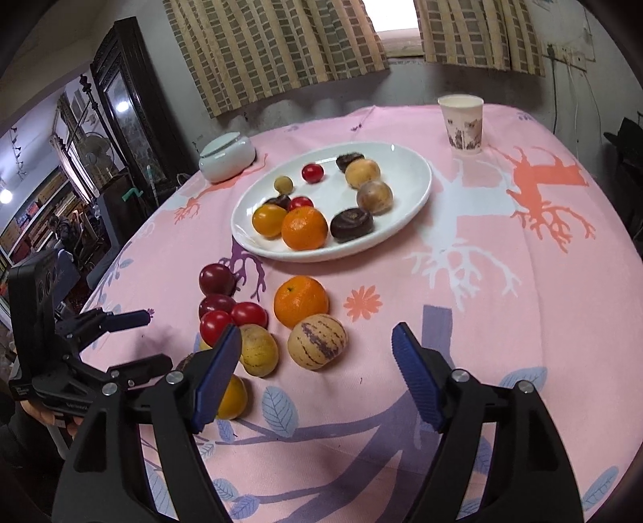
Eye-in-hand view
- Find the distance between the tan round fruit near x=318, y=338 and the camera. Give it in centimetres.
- roughly 15.0 centimeters
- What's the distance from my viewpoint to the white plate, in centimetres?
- roughly 28.9 centimeters
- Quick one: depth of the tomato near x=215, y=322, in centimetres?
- roughly 17.8 centimeters
